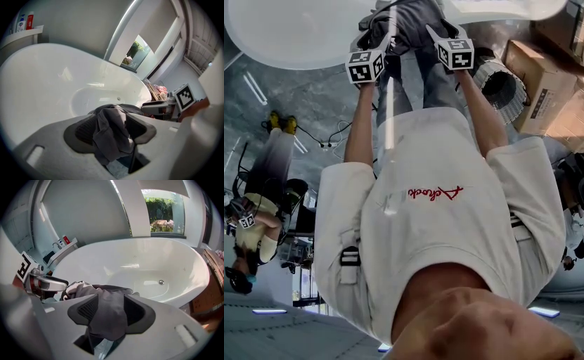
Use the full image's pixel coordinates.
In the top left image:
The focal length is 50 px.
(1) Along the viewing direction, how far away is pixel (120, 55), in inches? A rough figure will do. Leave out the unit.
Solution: 24
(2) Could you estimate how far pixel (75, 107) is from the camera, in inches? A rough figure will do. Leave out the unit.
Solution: 20
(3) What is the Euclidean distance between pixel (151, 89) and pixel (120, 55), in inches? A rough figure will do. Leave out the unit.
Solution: 30
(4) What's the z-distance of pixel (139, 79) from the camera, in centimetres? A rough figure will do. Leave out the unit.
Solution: 81
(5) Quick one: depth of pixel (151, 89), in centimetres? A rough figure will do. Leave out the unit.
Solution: 80
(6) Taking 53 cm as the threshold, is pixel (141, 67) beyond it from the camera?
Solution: Yes.
